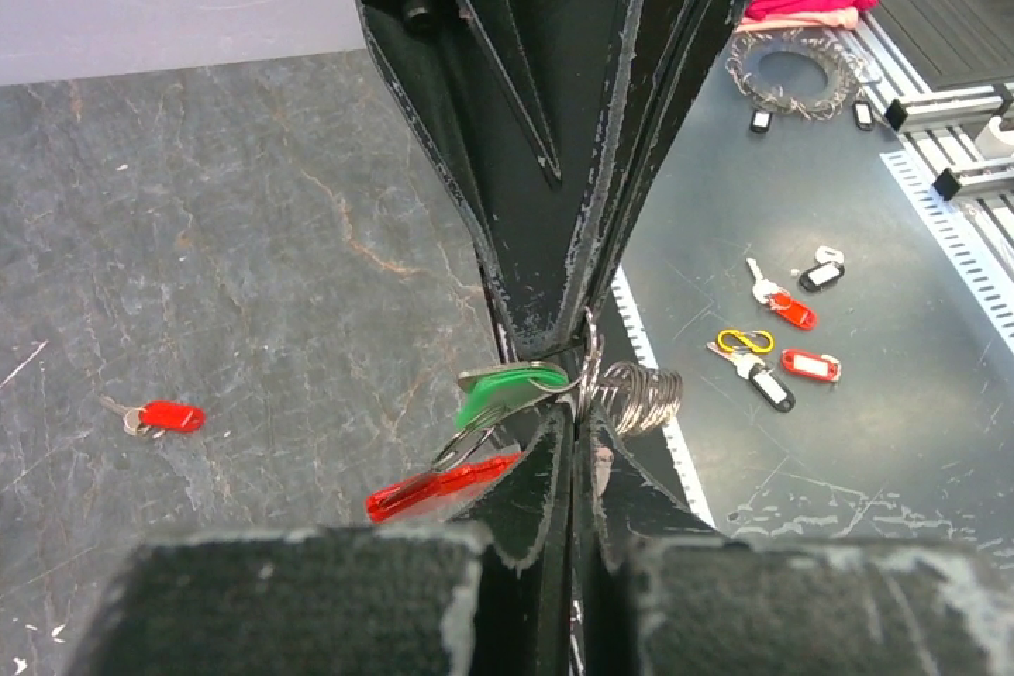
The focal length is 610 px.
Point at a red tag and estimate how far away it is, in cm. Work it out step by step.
Position in the image: (165, 416)
Edges: (142, 411), (203, 421)
Apparent size = √((203 - 142)² + (421 - 411)²) = 62 px
True size ≈ 4.9 cm
Distance from the camera = focal length · true size / apparent size = 610 · 4.9 / 62 = 48.2 cm
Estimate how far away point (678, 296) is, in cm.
57.3
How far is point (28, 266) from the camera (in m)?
0.54
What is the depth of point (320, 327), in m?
0.53
